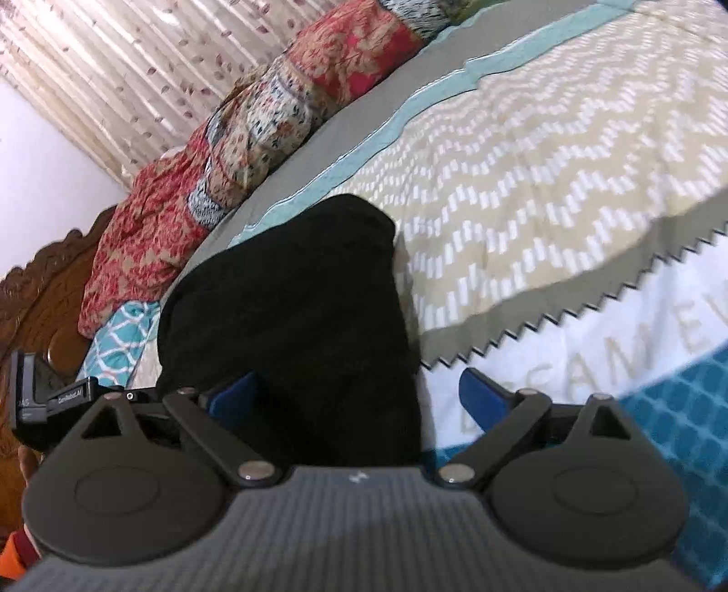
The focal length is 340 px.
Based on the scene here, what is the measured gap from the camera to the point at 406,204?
26.5cm

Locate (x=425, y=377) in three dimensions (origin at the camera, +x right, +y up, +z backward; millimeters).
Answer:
(33, -42, -163)

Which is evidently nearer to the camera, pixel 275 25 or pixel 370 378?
pixel 370 378

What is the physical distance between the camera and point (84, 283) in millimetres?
1016

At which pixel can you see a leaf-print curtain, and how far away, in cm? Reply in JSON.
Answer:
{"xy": [114, 68], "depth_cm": 96.2}

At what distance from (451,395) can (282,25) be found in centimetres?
140.1

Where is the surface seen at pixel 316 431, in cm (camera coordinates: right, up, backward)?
(-1.8, -6.0, -13.9)

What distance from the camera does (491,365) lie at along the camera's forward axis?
0.138 m

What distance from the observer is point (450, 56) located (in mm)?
417

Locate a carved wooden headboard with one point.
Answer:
[41,296]

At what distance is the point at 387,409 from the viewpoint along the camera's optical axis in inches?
5.53

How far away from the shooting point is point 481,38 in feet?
1.259

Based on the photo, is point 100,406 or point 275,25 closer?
point 100,406

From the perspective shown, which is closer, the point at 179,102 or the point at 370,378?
the point at 370,378

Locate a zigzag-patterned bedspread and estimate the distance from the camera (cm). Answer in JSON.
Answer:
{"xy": [523, 182], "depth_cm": 18.1}

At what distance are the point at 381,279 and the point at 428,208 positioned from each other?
8.3 cm

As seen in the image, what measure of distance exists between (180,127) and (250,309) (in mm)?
1519

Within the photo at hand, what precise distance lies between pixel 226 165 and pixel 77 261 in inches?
35.99

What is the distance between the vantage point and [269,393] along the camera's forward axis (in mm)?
147

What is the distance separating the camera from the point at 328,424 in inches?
5.54
